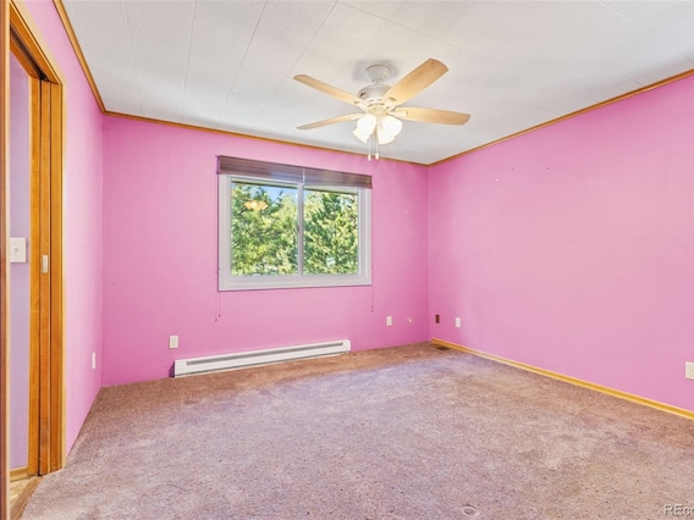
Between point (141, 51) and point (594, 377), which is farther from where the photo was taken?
point (594, 377)

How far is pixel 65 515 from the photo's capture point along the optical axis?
60.9 inches

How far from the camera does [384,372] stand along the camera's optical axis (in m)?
3.46

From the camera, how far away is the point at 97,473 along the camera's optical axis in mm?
1846

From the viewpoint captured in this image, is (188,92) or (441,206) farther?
(441,206)

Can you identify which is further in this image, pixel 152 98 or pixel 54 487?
pixel 152 98

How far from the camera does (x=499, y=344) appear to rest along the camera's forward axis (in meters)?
3.82

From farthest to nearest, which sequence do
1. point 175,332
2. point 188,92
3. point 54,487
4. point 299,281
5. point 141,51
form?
point 299,281
point 175,332
point 188,92
point 141,51
point 54,487

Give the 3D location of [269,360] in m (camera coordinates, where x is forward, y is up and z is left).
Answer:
(3.69, -1.02, 0.78)

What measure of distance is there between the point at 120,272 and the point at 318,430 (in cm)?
220

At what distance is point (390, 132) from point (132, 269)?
2.49 meters

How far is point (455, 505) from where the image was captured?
62.6 inches

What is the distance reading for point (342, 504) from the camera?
1.61 meters

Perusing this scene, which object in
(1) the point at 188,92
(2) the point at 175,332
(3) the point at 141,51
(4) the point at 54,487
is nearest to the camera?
(4) the point at 54,487

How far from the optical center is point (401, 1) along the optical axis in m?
1.74

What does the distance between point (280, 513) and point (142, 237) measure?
2.62 meters

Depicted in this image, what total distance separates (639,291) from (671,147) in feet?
3.42

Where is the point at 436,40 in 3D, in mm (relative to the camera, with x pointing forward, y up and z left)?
(2042, 1237, -509)

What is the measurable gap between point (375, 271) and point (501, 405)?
2.14 meters

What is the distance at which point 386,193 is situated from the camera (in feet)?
14.7

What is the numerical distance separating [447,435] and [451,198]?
294 cm

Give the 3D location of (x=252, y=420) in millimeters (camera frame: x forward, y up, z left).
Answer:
(2443, -1077, 633)

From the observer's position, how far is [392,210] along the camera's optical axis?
4.54m
